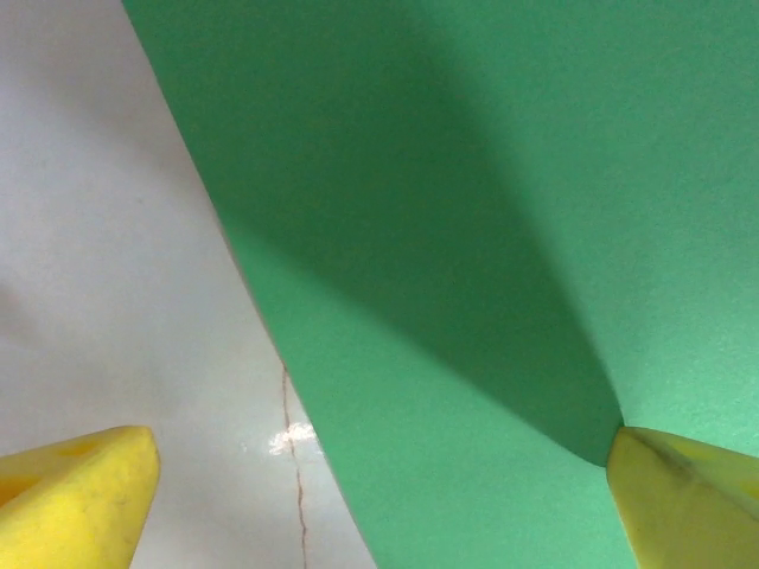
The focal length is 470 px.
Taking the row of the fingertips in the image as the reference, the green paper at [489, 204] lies above it.
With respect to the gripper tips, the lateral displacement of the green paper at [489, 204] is 0.7 inches right.
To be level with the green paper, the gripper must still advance 0.4 inches.
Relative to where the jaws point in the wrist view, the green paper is 1.9 inches up.
